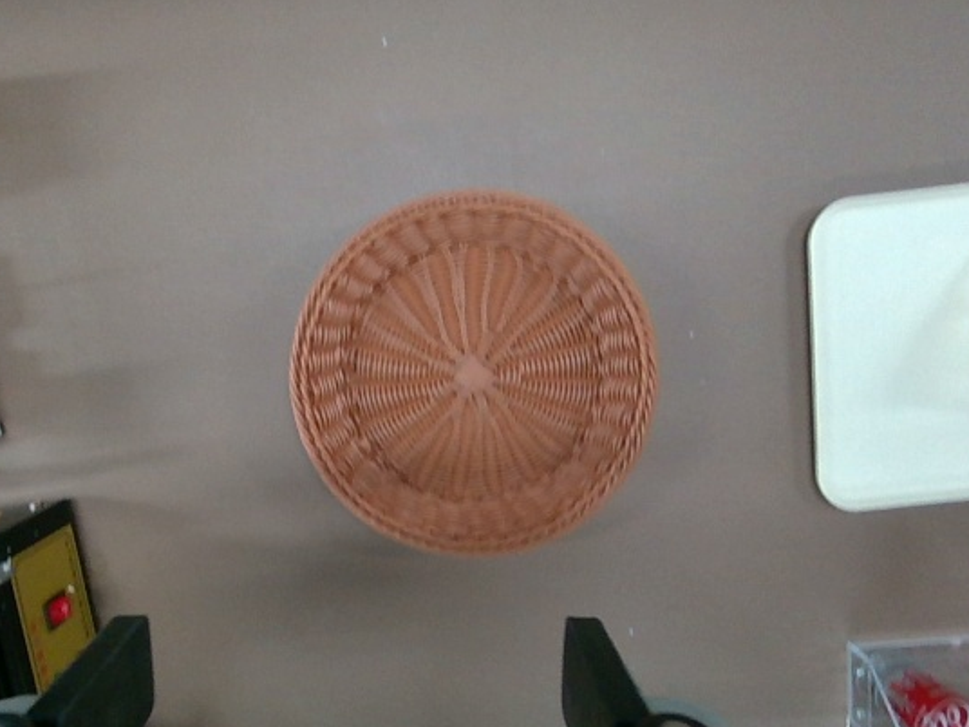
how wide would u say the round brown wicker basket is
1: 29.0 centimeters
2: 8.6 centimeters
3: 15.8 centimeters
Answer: 1
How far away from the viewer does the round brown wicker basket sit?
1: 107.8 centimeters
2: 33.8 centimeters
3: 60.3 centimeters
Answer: 3
